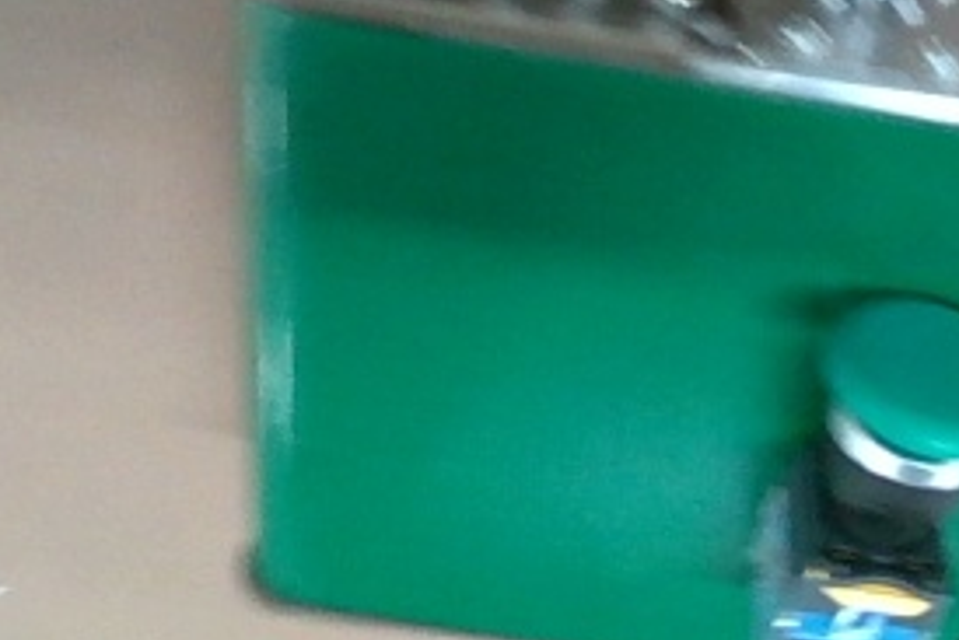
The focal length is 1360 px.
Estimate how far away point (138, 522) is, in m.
0.40
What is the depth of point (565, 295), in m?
0.26
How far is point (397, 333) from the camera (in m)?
0.27
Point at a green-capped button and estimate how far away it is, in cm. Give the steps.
Location: (922, 375)
Opposite edges: (927, 460), (935, 303)
Apparent size = sqrt((935 - 927)**2 + (460 - 303)**2) = 157 px
Real size ~ 3.0 cm
Distance = focal length * real size / apparent size = 1360 * 3.0 / 157 = 26.0 cm
